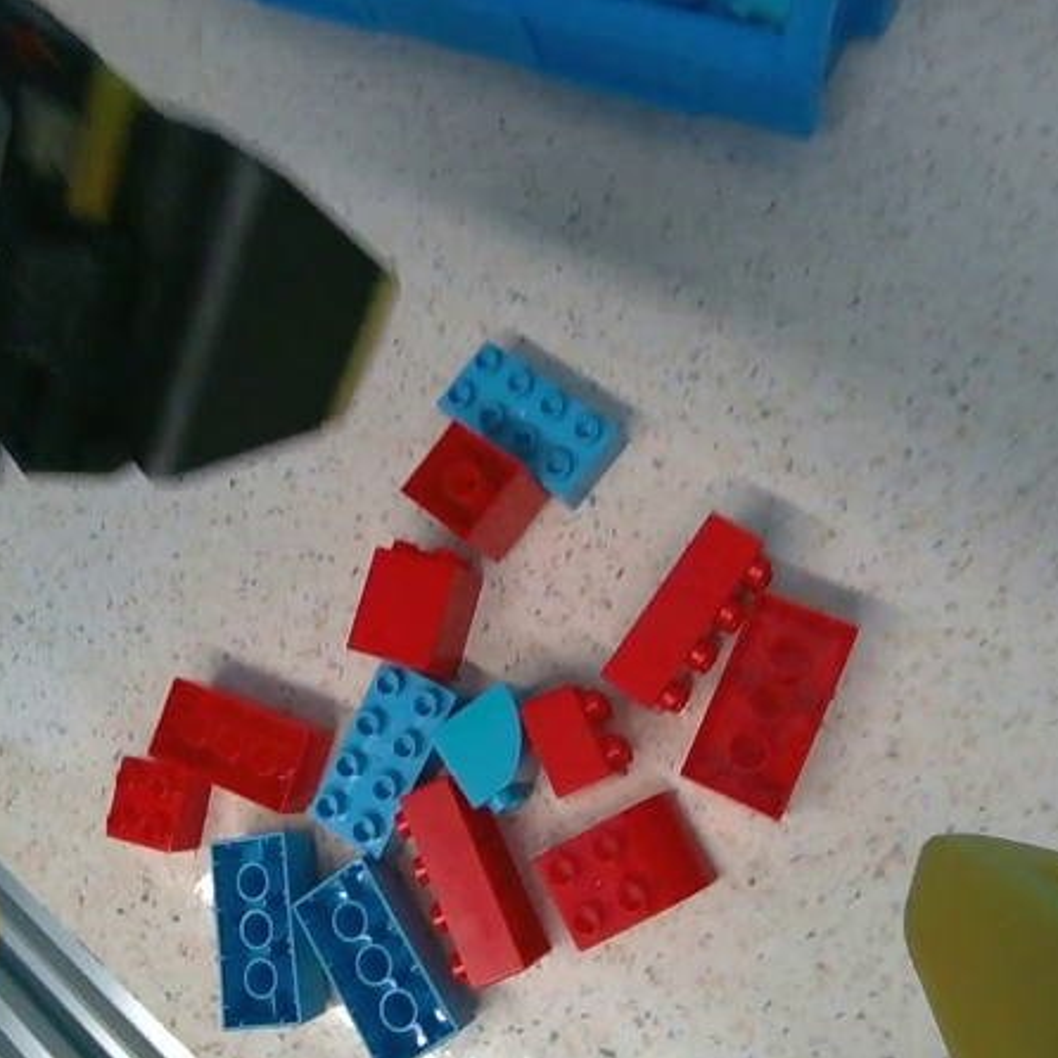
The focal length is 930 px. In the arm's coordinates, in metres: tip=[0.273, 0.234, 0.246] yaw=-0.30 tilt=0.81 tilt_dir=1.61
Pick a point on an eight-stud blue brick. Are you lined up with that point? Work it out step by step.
Eight-stud blue brick: at (273, 985)
Spot straight below the gripper: (679, 836)
Gap right in the picture ≈ -0.141 m
Gap up in the picture ≈ -0.049 m
Picture right, in the arm's axes = (cos(yaw), sin(yaw)) = (cos(-0.30), sin(-0.30)) = (0.955, -0.296)
Picture up, in the arm's axes = (-sin(yaw), cos(yaw)) = (0.296, 0.955)
Move = gap right × picture right + gap up × picture up = -0.141 × (0.955, -0.296) + (-0.049) × (0.296, 0.955) = (-0.149, -0.005) m
New position = tip + move = (0.273, 0.234) + (-0.149, -0.005) = (0.124, 0.229) m
Distance to move = √((-0.149)² + (-0.005)²) = 0.149 m
Lined up (within 0.02 m)? 0.149 ≥ 0.02, so no
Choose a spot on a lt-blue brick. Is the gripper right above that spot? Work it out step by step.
Lt-blue brick: at (368, 933)
Spot straight below the gripper: (679, 836)
Gap right in the picture ≈ -0.104 m
Gap up in the picture ≈ -0.030 m
Picture right, in the arm's axes = (cos(yaw), sin(yaw)) = (cos(-0.30), sin(-0.30)) = (0.955, -0.296)
Picture up, in the arm's axes = (-sin(yaw), cos(yaw)) = (0.296, 0.955)
Move = gap right × picture right + gap up × picture up = -0.104 × (0.955, -0.296) + (-0.030) × (0.296, 0.955) = (-0.108, 0.002) m
New position = tip + move = (0.273, 0.234) + (-0.108, 0.002) = (0.165, 0.236) m
Distance to move = √((-0.108)² + 0.002²) = 0.108 m
Lined up (within 0.02 m)? 0.108 ≥ 0.02, so no
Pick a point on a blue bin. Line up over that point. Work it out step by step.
Blue bin: at (527, 13)
Spot straight below the gripper: (679, 836)
Gap right in the picture ≈ -0.024 m
Gap up in the picture ≈ 0.287 m
Picture right, in the arm's axes = (cos(yaw), sin(yaw)) = (cos(-0.30), sin(-0.30)) = (0.955, -0.296)
Picture up, in the arm's axes = (-sin(yaw), cos(yaw)) = (0.296, 0.955)
Move = gap right × picture right + gap up × picture up = -0.024 × (0.955, -0.296) + 0.287 × (0.296, 0.955) = (0.062, 0.281) m
New position = tip + move = (0.273, 0.234) + (0.062, 0.281) = (0.335, 0.515) m
Distance to move = √(0.062² + 0.281²) = 0.288 m
Lined up before moving (within 0.02 m)? 0.288 ≥ 0.02, so no
